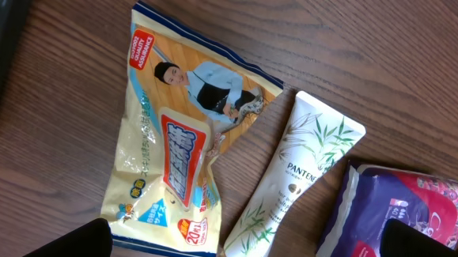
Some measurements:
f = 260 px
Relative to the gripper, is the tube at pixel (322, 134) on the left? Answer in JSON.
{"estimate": false}

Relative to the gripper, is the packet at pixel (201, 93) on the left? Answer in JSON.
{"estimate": true}

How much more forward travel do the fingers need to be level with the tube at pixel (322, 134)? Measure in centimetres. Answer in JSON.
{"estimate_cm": 14.9}

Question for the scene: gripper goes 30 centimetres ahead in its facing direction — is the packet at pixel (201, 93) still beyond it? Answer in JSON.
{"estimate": false}

